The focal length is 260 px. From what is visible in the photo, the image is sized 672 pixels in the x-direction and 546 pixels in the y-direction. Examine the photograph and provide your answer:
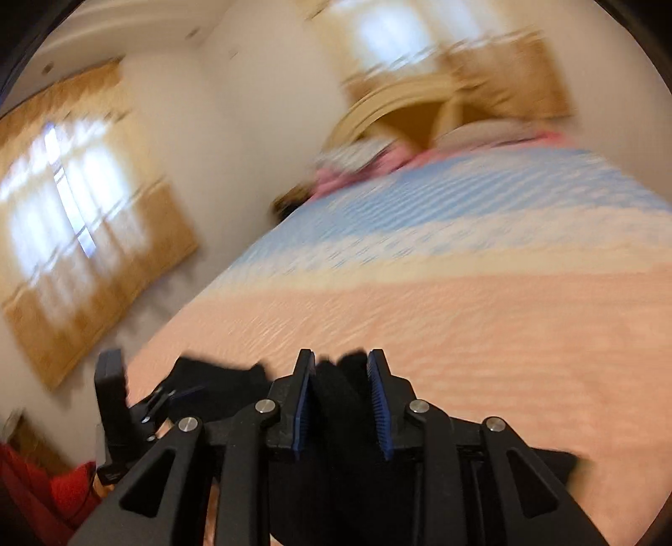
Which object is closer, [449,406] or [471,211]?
[449,406]

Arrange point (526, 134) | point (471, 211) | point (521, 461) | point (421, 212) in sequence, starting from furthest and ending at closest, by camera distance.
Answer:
point (526, 134) → point (421, 212) → point (471, 211) → point (521, 461)

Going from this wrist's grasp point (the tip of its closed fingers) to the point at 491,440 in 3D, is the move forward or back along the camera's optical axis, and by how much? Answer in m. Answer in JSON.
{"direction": "back", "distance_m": 0.077}

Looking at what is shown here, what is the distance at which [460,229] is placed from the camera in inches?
17.27

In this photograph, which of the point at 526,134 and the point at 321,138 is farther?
the point at 321,138

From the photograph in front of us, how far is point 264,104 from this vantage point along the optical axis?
1832 mm

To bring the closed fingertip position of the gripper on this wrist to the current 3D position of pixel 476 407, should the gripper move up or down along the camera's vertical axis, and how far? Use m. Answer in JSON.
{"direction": "down", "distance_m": 0.054}

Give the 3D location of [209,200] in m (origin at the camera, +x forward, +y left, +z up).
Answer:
(1.828, 1.022, 0.690)

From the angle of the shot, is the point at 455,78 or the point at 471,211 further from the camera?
the point at 455,78

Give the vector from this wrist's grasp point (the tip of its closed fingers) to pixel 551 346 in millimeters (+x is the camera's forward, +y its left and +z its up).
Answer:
(38, -186, -16)

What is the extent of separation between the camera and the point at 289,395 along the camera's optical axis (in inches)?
3.15

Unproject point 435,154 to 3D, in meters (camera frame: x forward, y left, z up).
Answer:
(1.282, -0.562, 0.759)

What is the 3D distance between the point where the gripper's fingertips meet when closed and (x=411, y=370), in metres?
0.12

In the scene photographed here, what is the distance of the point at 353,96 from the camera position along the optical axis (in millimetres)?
1506

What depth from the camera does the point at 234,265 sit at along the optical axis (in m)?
0.90

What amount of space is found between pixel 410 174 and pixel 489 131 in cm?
62.4

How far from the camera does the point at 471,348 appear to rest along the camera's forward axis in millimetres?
213

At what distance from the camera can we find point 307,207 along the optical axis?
131.5 centimetres

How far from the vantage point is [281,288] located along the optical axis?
53.8cm

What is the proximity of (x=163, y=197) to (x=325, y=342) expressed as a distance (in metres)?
1.80

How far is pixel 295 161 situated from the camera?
2.04 meters

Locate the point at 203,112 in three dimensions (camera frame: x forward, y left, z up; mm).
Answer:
(1683, 1182, 1529)

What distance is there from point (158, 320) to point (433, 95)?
7.741ft

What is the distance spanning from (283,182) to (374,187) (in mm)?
1441

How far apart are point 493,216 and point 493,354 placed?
34.6cm

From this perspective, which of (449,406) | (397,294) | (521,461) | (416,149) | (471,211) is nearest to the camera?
(521,461)

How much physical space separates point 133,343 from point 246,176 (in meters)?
1.68
